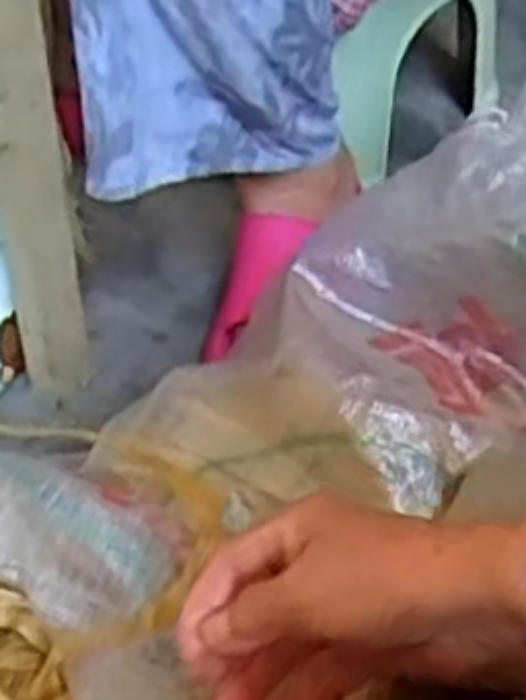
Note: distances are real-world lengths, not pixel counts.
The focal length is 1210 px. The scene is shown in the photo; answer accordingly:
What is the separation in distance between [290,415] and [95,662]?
0.180 m

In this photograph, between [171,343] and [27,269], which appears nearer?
[27,269]

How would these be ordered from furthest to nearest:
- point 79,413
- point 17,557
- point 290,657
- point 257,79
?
point 79,413
point 257,79
point 17,557
point 290,657

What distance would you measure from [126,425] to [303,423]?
0.126 metres

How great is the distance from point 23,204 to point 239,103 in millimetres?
149

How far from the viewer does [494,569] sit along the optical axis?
0.382 m

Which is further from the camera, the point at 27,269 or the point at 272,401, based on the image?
the point at 27,269

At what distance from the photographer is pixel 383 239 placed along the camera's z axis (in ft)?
2.294

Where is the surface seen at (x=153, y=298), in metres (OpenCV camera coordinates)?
(-0.087, -0.040, 0.968)

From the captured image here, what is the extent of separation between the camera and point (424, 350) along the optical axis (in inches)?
27.52

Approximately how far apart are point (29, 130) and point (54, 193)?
52 mm

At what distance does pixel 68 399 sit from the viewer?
2.899ft

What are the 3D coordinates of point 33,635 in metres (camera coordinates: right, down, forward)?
(-0.133, 0.165, 0.685)

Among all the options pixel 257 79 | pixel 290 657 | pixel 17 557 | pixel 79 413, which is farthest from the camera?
pixel 79 413

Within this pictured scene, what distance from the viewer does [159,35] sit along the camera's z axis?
72.1 cm

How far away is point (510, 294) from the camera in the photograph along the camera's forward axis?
0.684 m

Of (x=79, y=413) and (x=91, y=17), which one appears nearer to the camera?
(x=91, y=17)

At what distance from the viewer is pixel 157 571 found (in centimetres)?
65.0

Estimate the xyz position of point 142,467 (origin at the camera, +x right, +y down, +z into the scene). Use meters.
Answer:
(-0.071, 0.069, 0.706)

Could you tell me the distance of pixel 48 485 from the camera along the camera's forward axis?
2.275 feet

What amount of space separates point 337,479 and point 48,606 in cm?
17.4

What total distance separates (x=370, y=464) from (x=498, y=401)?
0.091 meters

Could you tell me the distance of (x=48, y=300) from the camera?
824mm
